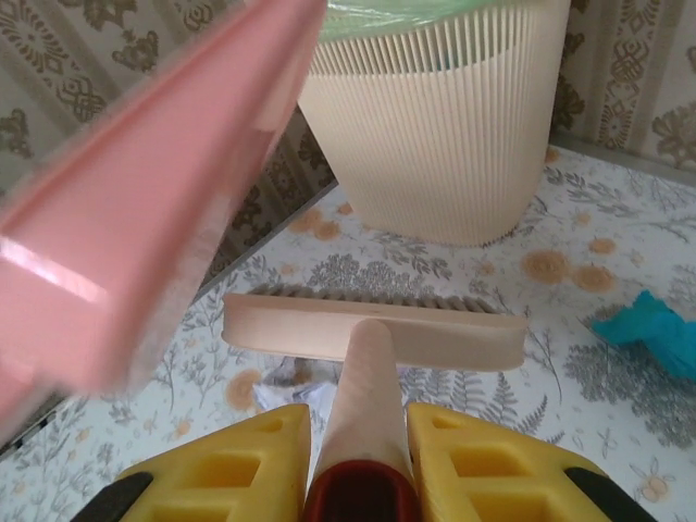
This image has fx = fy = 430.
Seen from the camera, the brush seen at [375, 326] lies at a depth of 18.7 centimetres.
The 3D distance between the brush seen at [375, 326] and point [678, 491] comes to 24.1 centimetres.
Straight-line distance, point [216, 287] to point [601, 323]: 39.7 centimetres.
The actual distance between point [220, 208] and point [175, 191] is close to 1.7 centimetres.
The actual distance between point [265, 274] and point [628, 29] is close to 44.1 centimetres.
Between point [678, 491] and point [601, 323], the one that lies farther from the camera is point [601, 323].
